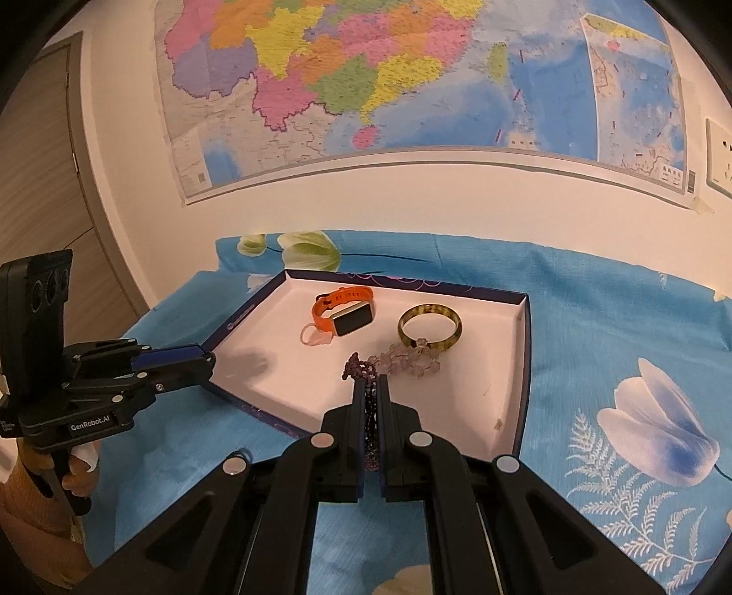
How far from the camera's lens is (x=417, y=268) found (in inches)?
13.74

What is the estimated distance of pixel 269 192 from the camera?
0.417 metres

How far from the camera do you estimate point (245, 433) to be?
0.205 meters

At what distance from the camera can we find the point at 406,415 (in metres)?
0.094

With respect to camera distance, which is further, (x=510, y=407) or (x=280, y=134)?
(x=280, y=134)

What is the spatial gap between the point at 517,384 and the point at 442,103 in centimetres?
29.0

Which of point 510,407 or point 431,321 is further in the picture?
point 431,321

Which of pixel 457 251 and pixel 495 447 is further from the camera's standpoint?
pixel 457 251

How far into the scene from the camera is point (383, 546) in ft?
0.413

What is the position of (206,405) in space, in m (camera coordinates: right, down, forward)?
(-0.159, 0.087, 0.233)

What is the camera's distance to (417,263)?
0.347 metres

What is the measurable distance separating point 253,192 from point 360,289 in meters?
0.296

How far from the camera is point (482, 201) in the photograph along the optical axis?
28.8 centimetres

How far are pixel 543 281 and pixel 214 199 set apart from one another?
0.599 meters

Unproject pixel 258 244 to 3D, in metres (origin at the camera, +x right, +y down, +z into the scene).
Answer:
(-0.199, -0.132, 0.473)

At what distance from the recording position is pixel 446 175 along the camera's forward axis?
0.289 metres

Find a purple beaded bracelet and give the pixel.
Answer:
(362,369)

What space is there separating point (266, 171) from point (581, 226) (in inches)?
17.99
